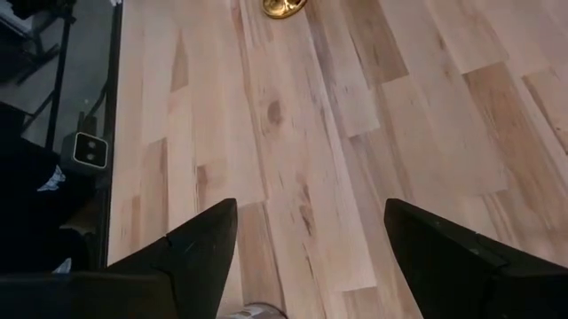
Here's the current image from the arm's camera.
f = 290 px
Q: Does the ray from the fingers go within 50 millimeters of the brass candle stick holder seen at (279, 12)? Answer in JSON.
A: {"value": false}
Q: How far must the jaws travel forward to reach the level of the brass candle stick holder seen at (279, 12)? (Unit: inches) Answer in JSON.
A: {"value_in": 13.3}
